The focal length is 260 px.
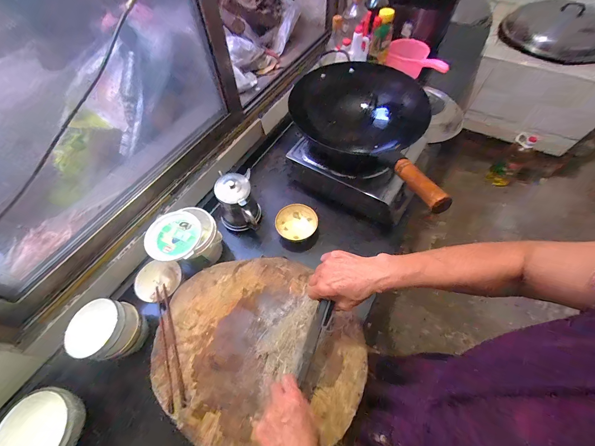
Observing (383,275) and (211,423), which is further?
(211,423)

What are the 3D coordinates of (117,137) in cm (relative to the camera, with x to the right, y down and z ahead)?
(-55.0, -26.1, 78.2)

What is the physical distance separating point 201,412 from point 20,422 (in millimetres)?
321

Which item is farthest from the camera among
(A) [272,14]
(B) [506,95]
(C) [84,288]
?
(B) [506,95]

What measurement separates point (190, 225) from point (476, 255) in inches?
22.20

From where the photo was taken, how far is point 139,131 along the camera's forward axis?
744mm

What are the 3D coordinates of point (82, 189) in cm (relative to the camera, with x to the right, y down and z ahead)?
(-60.6, -9.5, 72.0)

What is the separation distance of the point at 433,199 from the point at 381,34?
90.4 cm

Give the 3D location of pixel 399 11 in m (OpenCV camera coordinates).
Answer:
(0.414, -0.861, 1.045)

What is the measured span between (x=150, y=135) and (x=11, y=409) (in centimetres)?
66.8

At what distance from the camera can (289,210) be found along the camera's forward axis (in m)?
0.727

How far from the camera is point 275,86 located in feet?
2.965

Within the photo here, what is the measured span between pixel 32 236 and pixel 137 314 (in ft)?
1.100

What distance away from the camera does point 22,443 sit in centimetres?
44.3

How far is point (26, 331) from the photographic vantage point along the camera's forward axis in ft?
1.608

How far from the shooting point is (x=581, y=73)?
47.00 inches

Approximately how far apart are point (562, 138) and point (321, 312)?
187.6 cm

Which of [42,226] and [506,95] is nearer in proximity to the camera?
[42,226]

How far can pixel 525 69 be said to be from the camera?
124.9cm

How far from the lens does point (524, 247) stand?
34.7 cm

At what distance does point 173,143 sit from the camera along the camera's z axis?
0.785 metres

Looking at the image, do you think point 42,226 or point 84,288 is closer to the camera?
point 84,288

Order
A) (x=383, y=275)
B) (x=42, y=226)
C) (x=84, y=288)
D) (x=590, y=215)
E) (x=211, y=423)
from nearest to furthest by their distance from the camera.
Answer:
(x=383, y=275) < (x=211, y=423) < (x=84, y=288) < (x=42, y=226) < (x=590, y=215)
